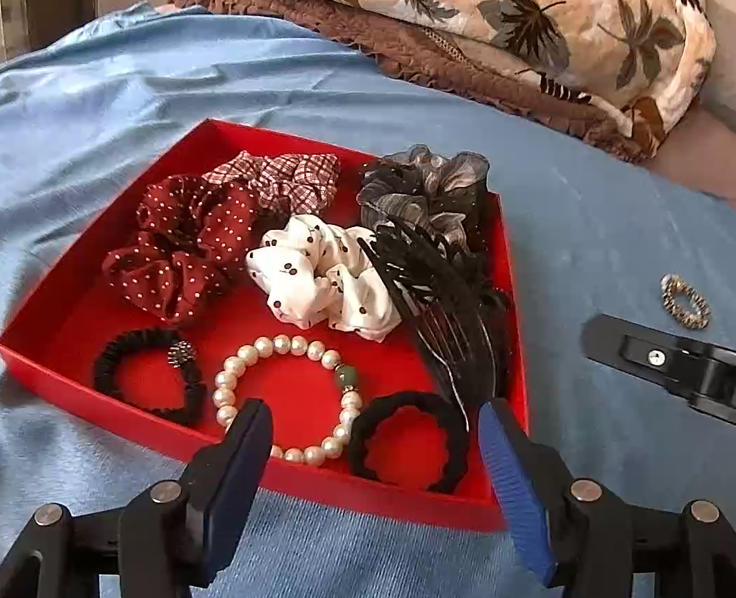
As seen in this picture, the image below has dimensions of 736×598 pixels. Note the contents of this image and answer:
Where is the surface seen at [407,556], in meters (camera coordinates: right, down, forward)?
(0.016, 0.109, 0.156)

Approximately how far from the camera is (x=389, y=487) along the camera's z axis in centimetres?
14.1

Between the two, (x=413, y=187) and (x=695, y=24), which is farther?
(x=695, y=24)

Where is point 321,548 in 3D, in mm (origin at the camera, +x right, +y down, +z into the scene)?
(-19, 102, 153)

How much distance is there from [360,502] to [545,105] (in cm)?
59.9

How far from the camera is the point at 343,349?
0.217 m

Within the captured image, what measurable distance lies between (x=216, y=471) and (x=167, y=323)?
13.0 centimetres

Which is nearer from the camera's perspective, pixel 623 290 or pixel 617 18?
pixel 623 290

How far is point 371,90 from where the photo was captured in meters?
0.492

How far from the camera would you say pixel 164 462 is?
0.513 feet

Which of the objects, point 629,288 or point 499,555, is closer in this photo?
point 499,555

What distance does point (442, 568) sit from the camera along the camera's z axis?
155mm

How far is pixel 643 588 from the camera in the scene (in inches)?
5.89

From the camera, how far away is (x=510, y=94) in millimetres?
545

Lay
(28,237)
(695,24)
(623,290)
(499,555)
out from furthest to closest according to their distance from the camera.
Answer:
1. (695,24)
2. (623,290)
3. (28,237)
4. (499,555)

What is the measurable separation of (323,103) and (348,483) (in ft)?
1.325

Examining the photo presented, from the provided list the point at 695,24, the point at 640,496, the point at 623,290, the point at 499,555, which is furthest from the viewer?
the point at 695,24

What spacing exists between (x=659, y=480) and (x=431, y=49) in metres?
0.591

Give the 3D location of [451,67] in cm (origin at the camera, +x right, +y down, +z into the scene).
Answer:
(11.8, -33.2, 53.9)

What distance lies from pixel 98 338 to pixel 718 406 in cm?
25.5

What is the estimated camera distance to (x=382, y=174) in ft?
0.867

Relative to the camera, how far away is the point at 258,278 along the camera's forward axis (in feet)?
0.676

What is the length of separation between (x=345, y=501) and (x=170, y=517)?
10.4cm
